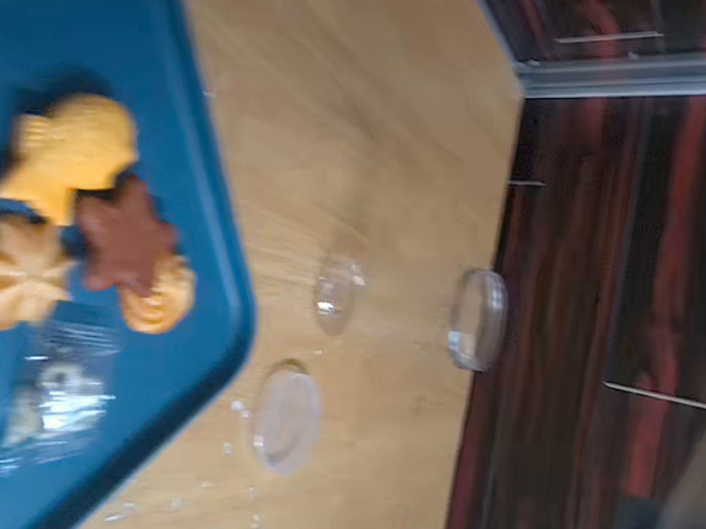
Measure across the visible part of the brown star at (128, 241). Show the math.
True size ≈ 4.5 cm
Opposite edges: (122, 185), (134, 291)
Size in pixels = √((134 - 122)² + (291 - 185)²) = 107 px
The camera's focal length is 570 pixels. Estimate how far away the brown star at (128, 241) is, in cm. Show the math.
Depth = focal length × true size / size in pixels = 570 × 4.5 / 107 = 24.0 cm
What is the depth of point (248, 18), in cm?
32.9
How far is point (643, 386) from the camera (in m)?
0.651
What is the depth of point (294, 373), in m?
0.409
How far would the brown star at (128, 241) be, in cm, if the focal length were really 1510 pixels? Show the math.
Depth = focal length × true size / size in pixels = 1510 × 4.5 / 107 = 63.5 cm
